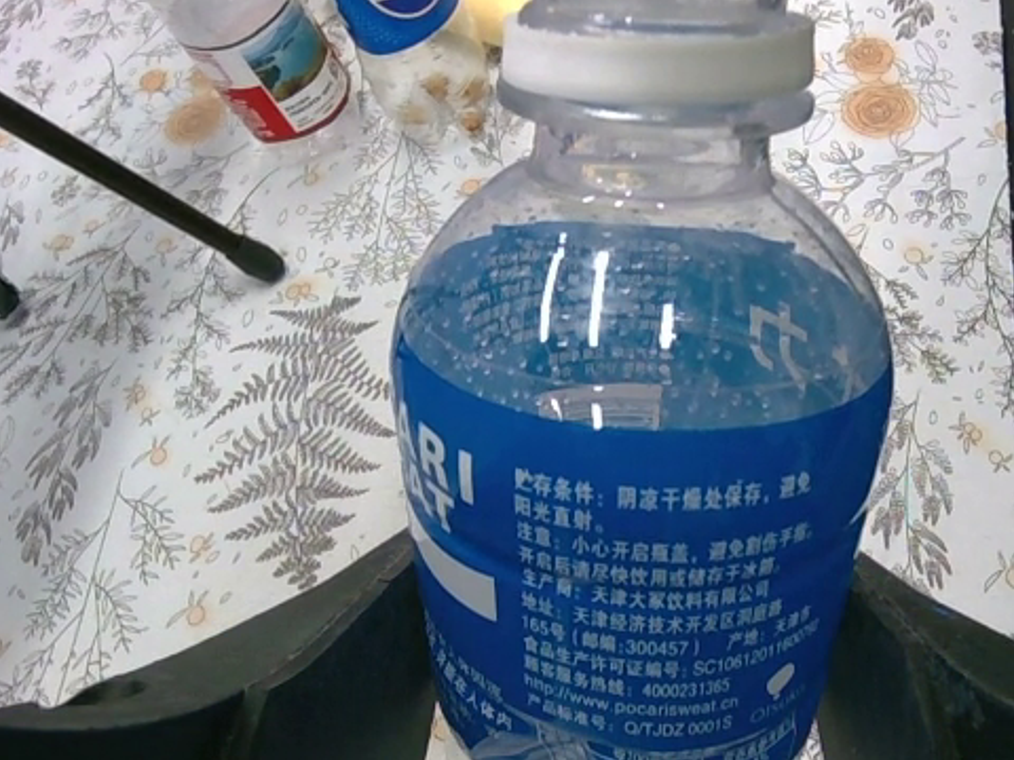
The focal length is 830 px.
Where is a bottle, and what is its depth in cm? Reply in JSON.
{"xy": [643, 381], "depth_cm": 8.1}
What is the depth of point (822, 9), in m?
0.475
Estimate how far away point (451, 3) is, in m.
0.414
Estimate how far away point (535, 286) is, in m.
0.085
